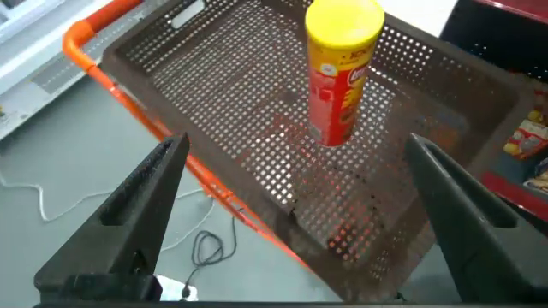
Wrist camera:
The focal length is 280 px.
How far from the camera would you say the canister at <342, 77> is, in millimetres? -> 295 mm
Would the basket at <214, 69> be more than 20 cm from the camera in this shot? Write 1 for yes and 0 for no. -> 1
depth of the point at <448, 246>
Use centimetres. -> 9.5 cm
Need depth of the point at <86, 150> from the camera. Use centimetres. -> 139.6 cm
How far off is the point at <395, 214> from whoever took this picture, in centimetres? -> 38.8 cm
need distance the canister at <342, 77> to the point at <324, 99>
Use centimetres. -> 4.8 cm
